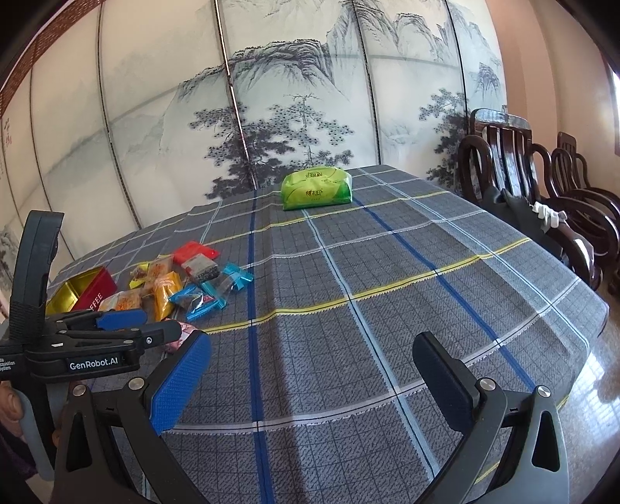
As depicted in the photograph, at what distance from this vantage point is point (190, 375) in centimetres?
8.1

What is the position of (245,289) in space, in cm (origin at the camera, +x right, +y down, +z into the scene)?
(-7.9, 3.2, 28.1)

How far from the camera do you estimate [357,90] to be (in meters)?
0.691

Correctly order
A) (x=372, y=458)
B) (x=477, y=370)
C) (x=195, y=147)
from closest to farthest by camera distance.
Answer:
(x=372, y=458) → (x=477, y=370) → (x=195, y=147)

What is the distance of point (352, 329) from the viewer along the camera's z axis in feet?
0.674

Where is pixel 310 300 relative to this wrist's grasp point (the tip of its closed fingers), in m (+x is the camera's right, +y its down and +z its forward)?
(-0.002, 0.003, 0.115)

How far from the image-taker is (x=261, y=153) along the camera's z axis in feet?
2.396

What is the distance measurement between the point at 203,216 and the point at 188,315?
391mm

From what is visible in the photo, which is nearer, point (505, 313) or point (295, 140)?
point (505, 313)

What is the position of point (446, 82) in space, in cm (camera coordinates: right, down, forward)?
(59.2, -78.7, 68.6)

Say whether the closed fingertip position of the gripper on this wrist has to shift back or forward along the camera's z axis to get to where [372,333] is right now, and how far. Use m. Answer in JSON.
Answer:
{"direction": "forward", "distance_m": 0.067}

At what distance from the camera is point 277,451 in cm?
12.3

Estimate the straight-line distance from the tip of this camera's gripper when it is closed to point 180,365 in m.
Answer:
0.074

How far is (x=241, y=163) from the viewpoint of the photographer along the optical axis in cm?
73.0

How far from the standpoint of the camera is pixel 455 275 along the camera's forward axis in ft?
0.766

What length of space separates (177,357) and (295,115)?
0.811 metres

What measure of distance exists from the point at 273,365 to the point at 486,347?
18.3 centimetres

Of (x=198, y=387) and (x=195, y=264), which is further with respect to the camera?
(x=195, y=264)

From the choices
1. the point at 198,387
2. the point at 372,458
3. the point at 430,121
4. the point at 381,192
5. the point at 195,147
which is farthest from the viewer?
the point at 430,121

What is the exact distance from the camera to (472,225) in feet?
1.025

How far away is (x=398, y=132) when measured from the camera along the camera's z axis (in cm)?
80.7

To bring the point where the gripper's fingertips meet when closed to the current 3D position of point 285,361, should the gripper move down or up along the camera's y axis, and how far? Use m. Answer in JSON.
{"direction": "down", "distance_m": 0.045}

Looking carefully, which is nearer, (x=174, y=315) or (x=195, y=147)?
(x=174, y=315)

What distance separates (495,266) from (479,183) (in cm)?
86.1

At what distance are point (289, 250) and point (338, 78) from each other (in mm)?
719

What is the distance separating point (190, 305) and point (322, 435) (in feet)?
0.636

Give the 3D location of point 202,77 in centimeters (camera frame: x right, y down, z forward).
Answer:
(-35.3, -59.9, 53.6)
